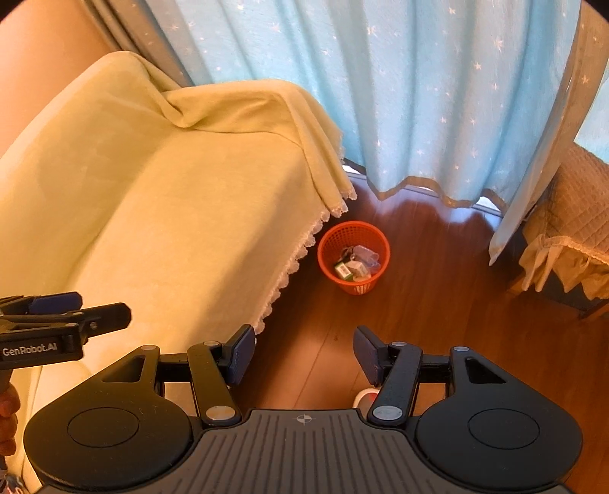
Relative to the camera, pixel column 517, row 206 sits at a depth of 627 millimeters.
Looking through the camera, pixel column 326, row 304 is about 936 millimeters away.
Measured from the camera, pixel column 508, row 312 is 776 millimeters away.
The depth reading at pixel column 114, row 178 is 764 millimeters.
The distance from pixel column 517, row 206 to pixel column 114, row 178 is 1260 millimeters.
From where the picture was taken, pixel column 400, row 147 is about 794 millimeters away.
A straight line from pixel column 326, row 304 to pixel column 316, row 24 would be 868 millimeters long.
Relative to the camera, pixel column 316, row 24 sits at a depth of 563 millimeters.
